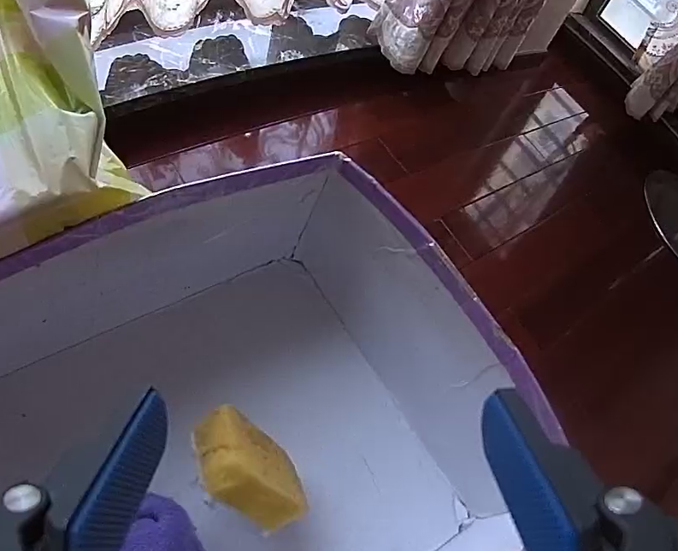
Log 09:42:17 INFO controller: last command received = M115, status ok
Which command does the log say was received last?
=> The last command received was M115.
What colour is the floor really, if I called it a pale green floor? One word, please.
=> Reddish-brown
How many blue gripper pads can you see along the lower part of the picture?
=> Two blue pads.
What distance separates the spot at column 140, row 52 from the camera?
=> About 1002 millimeters
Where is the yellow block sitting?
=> The yellow block is inside the white-lined box, near a purple item.
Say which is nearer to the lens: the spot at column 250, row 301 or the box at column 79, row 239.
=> The box at column 79, row 239
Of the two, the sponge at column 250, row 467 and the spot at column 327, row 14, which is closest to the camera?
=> The sponge at column 250, row 467
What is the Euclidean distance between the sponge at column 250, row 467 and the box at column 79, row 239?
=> About 137 millimeters
